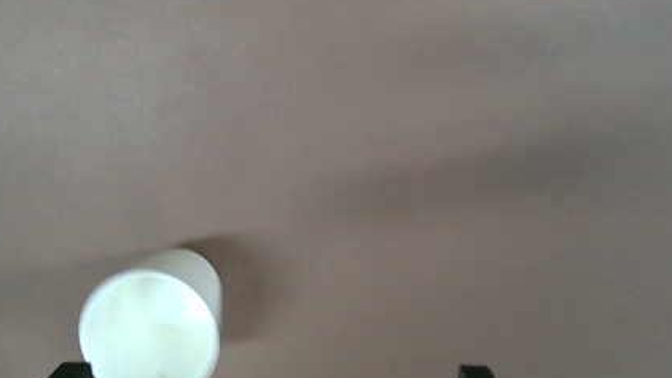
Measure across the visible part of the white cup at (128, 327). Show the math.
True span ≈ 7.7 cm
Edges: (78, 327), (218, 327)
Span in pixels = 218 - 78 = 140 px
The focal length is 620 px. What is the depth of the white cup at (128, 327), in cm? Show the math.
Depth = focal length * true span / span in pixels = 620 * 7.7 / 140 = 34.1 cm
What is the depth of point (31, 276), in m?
0.422
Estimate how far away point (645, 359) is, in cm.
43.4
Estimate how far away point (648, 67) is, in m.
0.403
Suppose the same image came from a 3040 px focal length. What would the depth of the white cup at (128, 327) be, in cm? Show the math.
Depth = focal length * true span / span in pixels = 3040 * 7.7 / 140 = 167.2 cm
